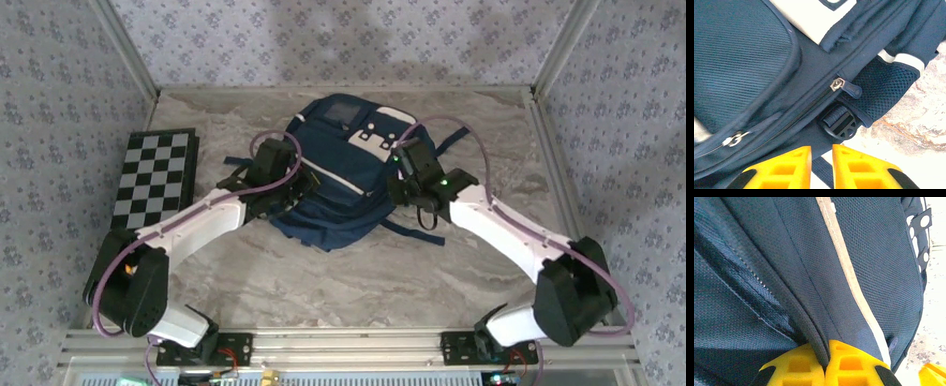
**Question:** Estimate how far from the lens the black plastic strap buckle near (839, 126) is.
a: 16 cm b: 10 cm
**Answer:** a

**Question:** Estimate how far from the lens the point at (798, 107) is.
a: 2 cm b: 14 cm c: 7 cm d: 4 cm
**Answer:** b

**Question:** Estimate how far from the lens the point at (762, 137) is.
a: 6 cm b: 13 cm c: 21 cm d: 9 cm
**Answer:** b

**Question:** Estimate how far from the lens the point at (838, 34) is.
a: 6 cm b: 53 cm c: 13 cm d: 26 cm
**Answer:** c

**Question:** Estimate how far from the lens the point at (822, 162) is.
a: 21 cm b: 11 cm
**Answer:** a

